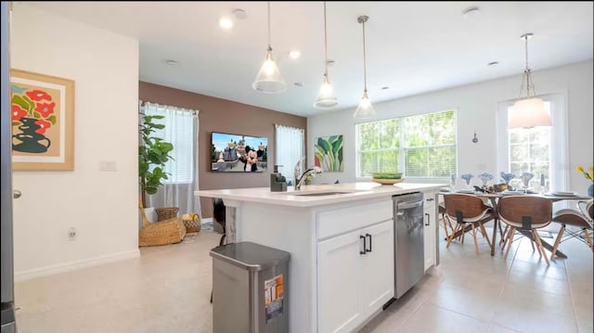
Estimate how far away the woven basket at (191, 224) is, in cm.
406.2
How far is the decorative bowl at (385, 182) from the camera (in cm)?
260.2
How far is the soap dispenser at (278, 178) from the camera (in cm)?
193.1
